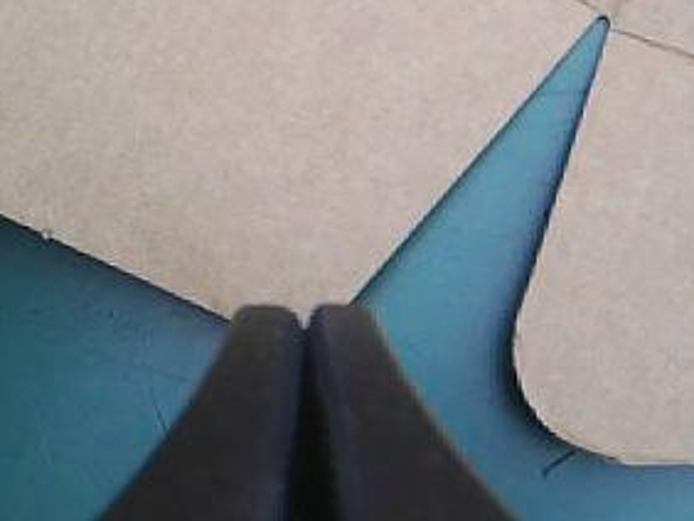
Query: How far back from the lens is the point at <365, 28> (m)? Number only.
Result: 0.264
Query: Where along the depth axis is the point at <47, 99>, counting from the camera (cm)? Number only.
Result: 26.0
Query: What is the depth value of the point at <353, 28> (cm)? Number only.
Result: 26.4
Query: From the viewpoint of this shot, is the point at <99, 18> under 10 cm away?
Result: No.
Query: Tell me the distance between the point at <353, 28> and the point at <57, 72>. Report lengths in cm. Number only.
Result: 6.6
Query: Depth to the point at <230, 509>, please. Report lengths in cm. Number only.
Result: 8.5
